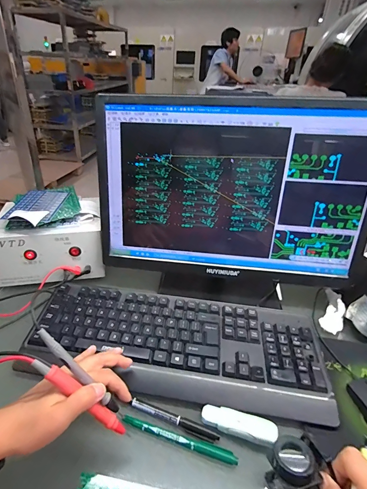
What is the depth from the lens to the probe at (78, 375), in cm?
31.0
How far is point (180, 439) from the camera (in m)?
0.335
